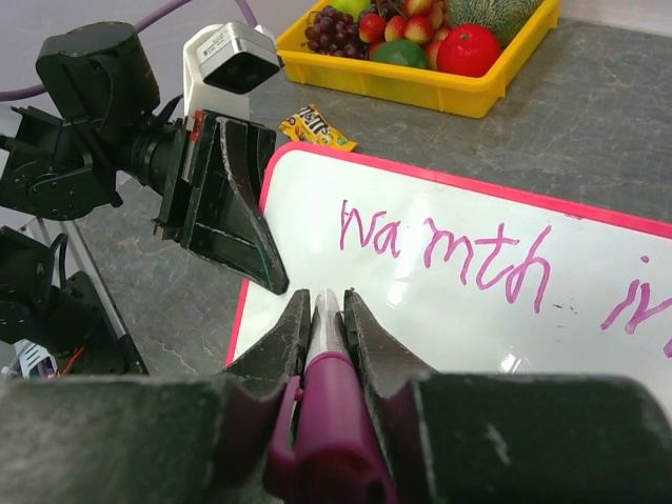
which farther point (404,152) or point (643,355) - point (404,152)
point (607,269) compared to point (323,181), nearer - point (607,269)
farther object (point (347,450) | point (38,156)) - point (38,156)
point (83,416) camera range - 3.3 centimetres
